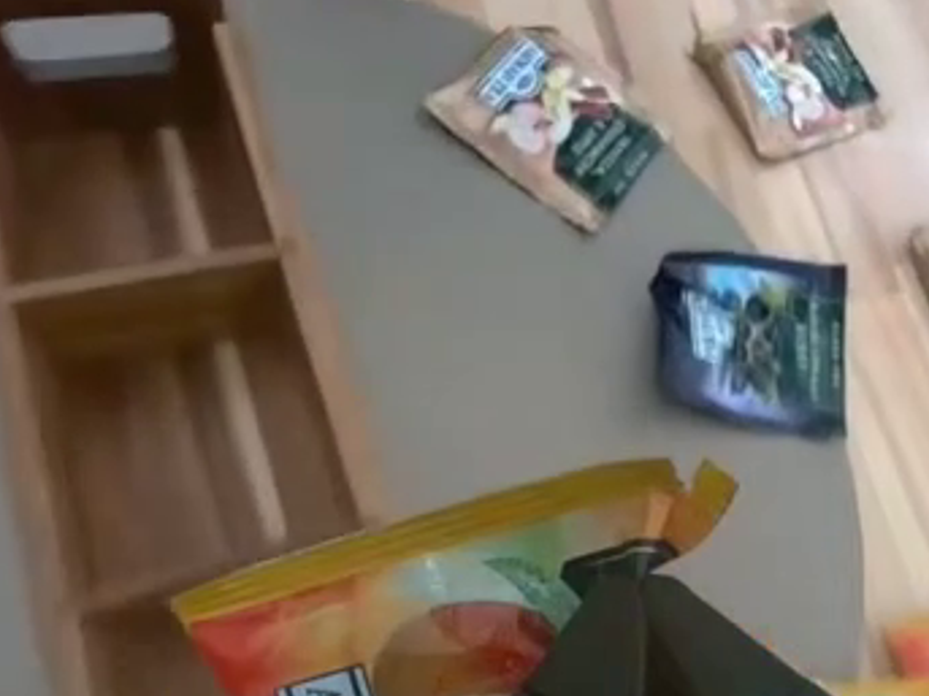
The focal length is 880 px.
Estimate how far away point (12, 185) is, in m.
0.244
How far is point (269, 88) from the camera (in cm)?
30.1
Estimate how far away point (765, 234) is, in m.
0.337
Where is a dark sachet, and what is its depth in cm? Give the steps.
Location: (751, 310)
Edge pixels: (746, 422), (749, 254)
Apparent size = √((749 − 746)² + (422 − 254)²) = 168 px
Physical size ≈ 6.1 cm
Depth = focal length × physical size / apparent size = 880 × 6.1 / 168 = 32.0 cm
